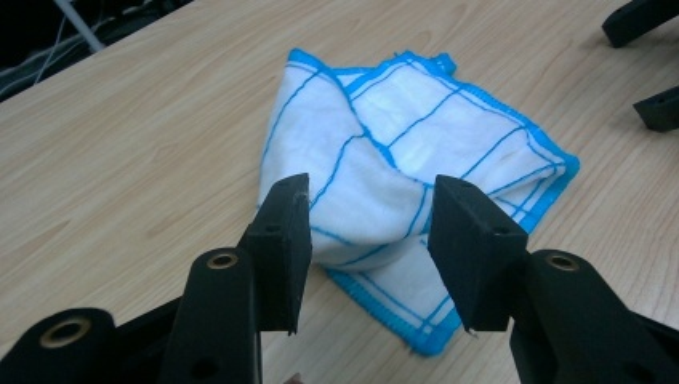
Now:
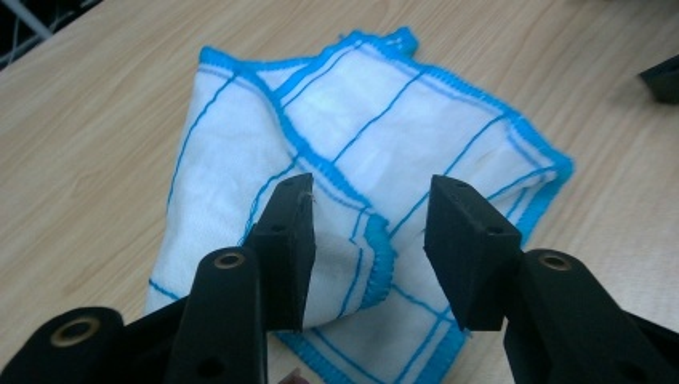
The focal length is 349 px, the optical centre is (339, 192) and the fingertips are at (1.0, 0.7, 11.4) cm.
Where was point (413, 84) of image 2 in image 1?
[453, 96]
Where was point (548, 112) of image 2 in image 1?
[560, 129]
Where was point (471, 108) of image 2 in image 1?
[499, 118]
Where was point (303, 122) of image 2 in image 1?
[366, 114]
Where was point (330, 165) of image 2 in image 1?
[386, 149]
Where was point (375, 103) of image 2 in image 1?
[422, 107]
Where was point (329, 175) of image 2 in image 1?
[385, 156]
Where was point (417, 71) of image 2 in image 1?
[456, 86]
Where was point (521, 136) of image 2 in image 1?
[538, 143]
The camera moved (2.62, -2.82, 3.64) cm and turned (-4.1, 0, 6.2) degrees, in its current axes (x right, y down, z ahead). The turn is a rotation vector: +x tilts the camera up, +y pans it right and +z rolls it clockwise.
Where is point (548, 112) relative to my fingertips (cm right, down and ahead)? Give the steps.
In image 1: (560, 129)
Lens distortion: small
With the camera's turn undone = (560, 129) rotated by (4.1, 0, -6.2) degrees = (554, 79)
Parallax in y = 79 − 112 = -33 px
Pixels from centre = 79 − 192 = -113 px
Depth = (focal length × move down − pixels from centre × move ahead) / parallax = (349 × (-2.82) − (-113) × 3.64) / (-33) = (-984.18 − (-411.32)) / (-33) = -572.86 / (-33) = 17.4 cm
Right of the camera = (x − centre x) × depth / focal length = (548 − 339) × 17.4 / 349 = 10.4 cm
Down from the camera = (y − centre y) × depth / focal length = (112 − 192) × 17.4 / 349 = -4.0 cm
Offset = (right, down, depth) − fingertips = (10.4, -4.0, 17.4) − (1.0, 0.7, 11.4) = (9.4, -4.7, 6.0) cm
Between the fingers? no
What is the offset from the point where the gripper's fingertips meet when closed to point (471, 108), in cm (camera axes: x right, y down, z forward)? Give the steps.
In image 1: (499, 118)
Lens distortion: small
With the camera's turn undone = (499, 118) rotated by (4.1, 0, -6.2) degrees = (492, 74)
Parallax in y = 74 − 108 = -34 px
Pixels from centre = 74 − 192 = -118 px
Depth = (focal length × move down − pixels from centre × move ahead) / parallax = (349 × (-2.82) − (-118) × 3.64) / (-34) = (-984.18 − (-429.52)) / (-34) = -554.66 / (-34) = 16.3 cm
Right of the camera = (x − centre x) × depth / focal length = (471 − 339) × 16.3 / 349 = 6.2 cm
Down from the camera = (y − centre y) × depth / focal length = (108 − 192) × 16.3 / 349 = -3.9 cm
Offset = (right, down, depth) − fingertips = (6.2, -3.9, 16.3) − (1.0, 0.7, 11.4) = (5.2, -4.6, 4.9) cm
Between the fingers? no
